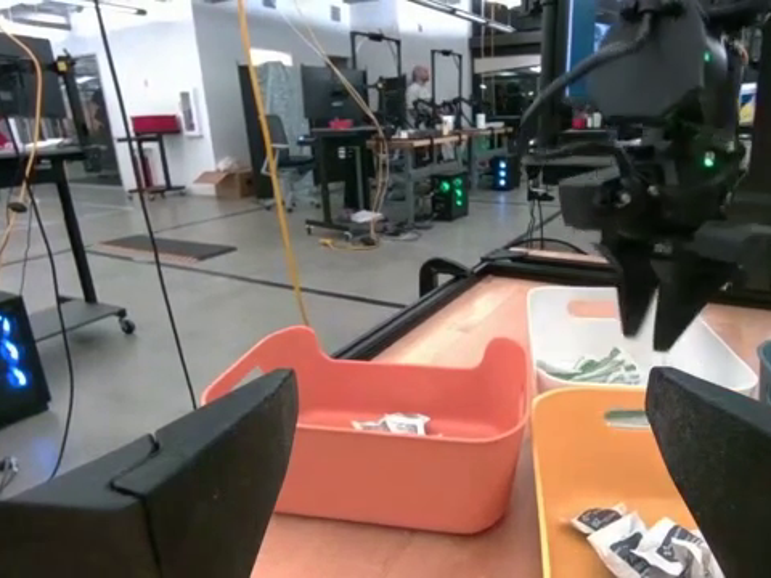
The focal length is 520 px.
Approach-axis distance from fingertips to the orange tray at pixel (423, 482), please.
Answer: 145 mm
how far left right up down to get on the orange tray at pixel (423, 482)
Answer: 10 mm to the left, 147 mm down
